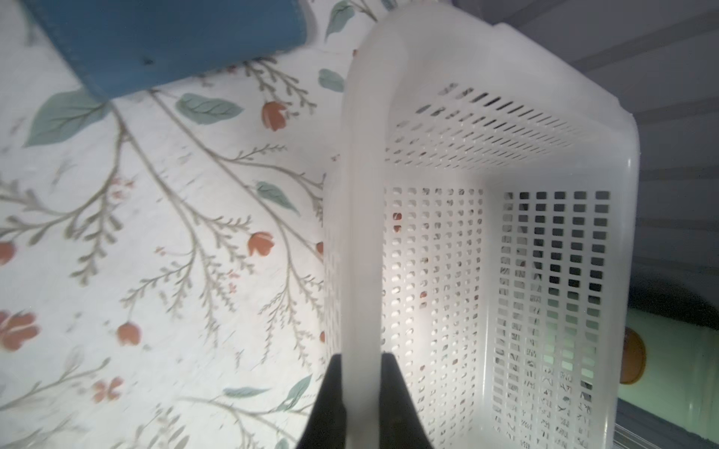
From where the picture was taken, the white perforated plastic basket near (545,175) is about 210 millimeters away.
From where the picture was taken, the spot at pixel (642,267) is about 291 millimeters away.
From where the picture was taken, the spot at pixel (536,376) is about 220 millimeters away.
